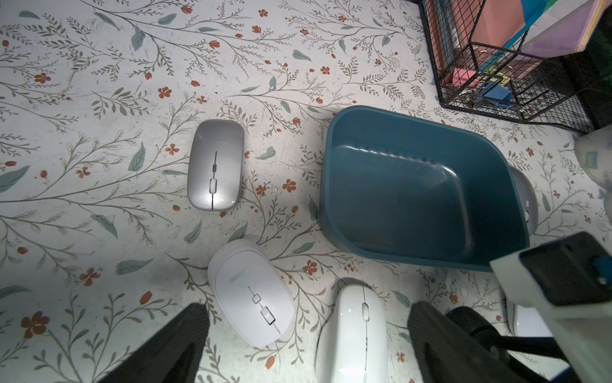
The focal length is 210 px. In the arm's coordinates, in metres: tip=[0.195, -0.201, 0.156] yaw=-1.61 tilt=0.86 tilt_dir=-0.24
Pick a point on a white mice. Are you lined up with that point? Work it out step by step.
White mice: at (351, 350)
Going straight down, the gripper lands at: (277, 295)
Error right in the picture: about 0.071 m
Error up in the picture: about -0.045 m
Picture right, in the arm's axes = (cos(yaw), sin(yaw)) = (cos(-1.61), sin(-1.61)) = (-0.039, -0.999)
Picture up, in the arm's axes = (-sin(yaw), cos(yaw)) = (0.999, -0.039)
Move = error right * picture right + error up * picture up = 0.071 * (-0.039, -0.999) + (-0.045) * (0.999, -0.039) = (-0.048, -0.069) m
New position = tip + move = (0.195, -0.201) + (-0.048, -0.069) = (0.147, -0.270) m
Length of the move = sqrt((-0.048)^2 + (-0.069)^2) = 0.084 m
Lined up (within 0.02 m)? 0.084 >= 0.02, so no
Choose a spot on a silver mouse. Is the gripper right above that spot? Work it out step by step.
Silver mouse: at (215, 158)
Going straight down, the gripper lands at: (277, 295)
Error right in the picture: about -0.073 m
Error up in the picture: about 0.129 m
Picture right, in the arm's axes = (cos(yaw), sin(yaw)) = (cos(-1.61), sin(-1.61)) = (-0.039, -0.999)
Picture up, in the arm's axes = (-sin(yaw), cos(yaw)) = (0.999, -0.039)
Move = error right * picture right + error up * picture up = -0.073 * (-0.039, -0.999) + 0.129 * (0.999, -0.039) = (0.132, 0.068) m
New position = tip + move = (0.195, -0.201) + (0.132, 0.068) = (0.327, -0.133) m
Length of the move = sqrt(0.132^2 + 0.068^2) = 0.148 m
Lined up (within 0.02 m)? 0.148 >= 0.02, so no
